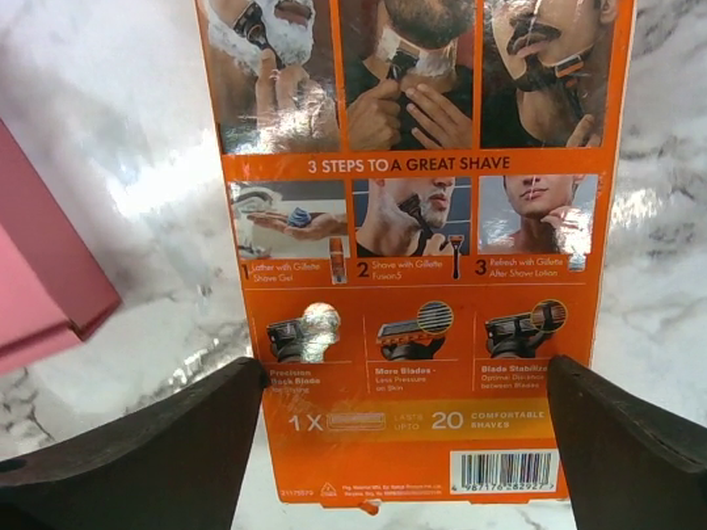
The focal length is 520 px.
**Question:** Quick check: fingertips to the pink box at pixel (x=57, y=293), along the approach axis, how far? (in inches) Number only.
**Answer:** 0.5

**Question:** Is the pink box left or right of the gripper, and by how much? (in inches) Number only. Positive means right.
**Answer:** -3.8

